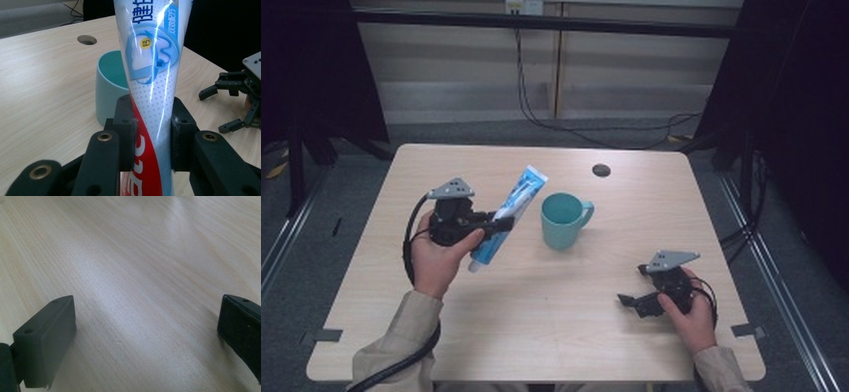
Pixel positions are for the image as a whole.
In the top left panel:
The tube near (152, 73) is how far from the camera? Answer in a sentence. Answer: Looking through the camera, the tube near (152, 73) is about 8.4 centimeters away.
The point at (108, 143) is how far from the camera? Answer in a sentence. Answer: Looking through the camera, the point at (108, 143) is about 6.7 centimeters away.
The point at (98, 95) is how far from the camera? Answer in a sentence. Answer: Looking through the camera, the point at (98, 95) is about 24.5 centimeters away.
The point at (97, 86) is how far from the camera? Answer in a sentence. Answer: Looking through the camera, the point at (97, 86) is about 23.6 centimeters away.
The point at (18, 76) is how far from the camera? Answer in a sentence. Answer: Looking through the camera, the point at (18, 76) is about 31.8 centimeters away.
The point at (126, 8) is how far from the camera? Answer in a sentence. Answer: Looking through the camera, the point at (126, 8) is about 8.6 centimeters away.
